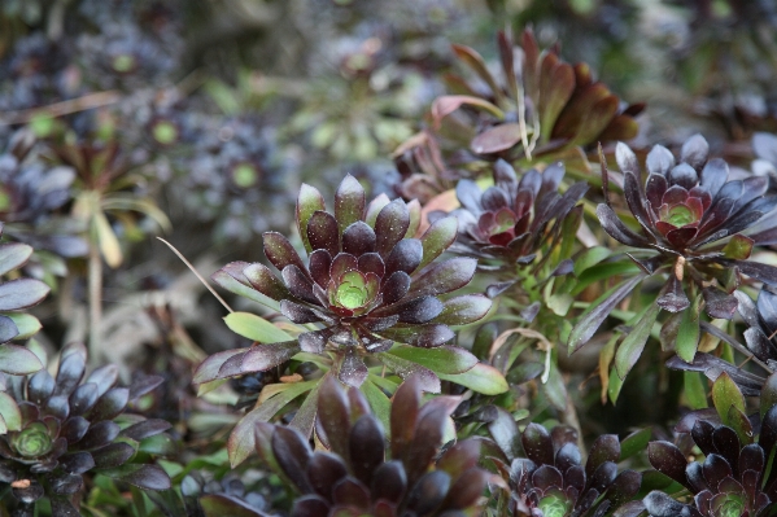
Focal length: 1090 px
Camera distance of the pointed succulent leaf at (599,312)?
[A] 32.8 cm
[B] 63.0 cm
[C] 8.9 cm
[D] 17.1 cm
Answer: B
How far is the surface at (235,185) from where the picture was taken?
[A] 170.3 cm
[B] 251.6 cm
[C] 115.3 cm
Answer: C
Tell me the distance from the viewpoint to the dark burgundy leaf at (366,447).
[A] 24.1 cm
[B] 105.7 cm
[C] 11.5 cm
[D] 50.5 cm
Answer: D
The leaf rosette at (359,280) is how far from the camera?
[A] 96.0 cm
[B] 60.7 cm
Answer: B
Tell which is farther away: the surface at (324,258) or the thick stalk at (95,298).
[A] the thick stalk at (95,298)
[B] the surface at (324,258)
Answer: A
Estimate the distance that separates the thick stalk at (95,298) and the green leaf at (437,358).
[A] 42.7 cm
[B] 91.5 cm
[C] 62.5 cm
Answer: A
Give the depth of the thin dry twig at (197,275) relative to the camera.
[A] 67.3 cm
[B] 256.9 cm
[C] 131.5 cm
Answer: A
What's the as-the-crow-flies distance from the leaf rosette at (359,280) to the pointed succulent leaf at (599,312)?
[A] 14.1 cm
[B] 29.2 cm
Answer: A
